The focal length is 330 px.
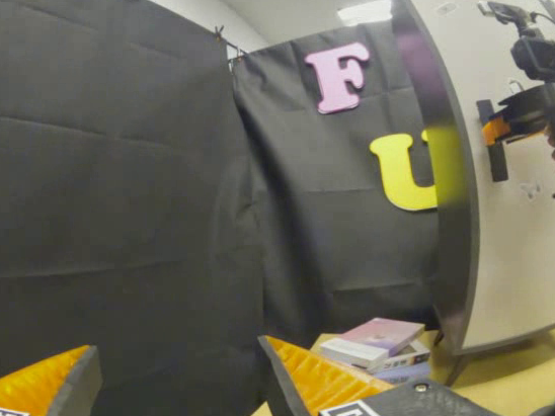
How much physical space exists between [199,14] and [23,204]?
6.989ft

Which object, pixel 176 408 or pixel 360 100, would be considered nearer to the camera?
pixel 176 408

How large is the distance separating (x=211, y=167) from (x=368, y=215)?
2.014 ft

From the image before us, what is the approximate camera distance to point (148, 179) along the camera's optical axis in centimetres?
86.6

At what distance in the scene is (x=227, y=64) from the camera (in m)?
1.451

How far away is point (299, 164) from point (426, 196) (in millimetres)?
533

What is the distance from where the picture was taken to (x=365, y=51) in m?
1.291

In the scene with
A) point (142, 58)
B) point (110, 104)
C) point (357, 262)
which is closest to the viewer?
point (110, 104)

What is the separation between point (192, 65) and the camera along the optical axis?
1185mm

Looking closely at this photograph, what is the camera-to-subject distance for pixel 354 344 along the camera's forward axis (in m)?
0.710

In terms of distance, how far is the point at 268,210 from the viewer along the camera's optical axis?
131.2 cm

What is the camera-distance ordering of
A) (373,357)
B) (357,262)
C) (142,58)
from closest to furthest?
(373,357) < (142,58) < (357,262)

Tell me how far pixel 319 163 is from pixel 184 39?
82.3 centimetres

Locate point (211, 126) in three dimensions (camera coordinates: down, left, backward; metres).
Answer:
(-0.363, 0.250, -1.205)

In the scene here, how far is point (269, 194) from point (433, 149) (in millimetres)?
723

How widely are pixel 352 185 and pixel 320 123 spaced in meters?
0.328

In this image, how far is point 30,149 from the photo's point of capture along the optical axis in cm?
55.6

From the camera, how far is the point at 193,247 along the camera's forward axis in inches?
38.89

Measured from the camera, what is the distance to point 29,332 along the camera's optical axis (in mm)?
500

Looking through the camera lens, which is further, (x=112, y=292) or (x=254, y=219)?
(x=254, y=219)

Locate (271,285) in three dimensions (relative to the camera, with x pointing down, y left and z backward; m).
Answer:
(0.346, 0.008, -1.249)

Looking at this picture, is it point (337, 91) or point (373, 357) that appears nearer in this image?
point (373, 357)

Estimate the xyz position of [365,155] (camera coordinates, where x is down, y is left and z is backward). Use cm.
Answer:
(-21.8, -35.2, -122.5)
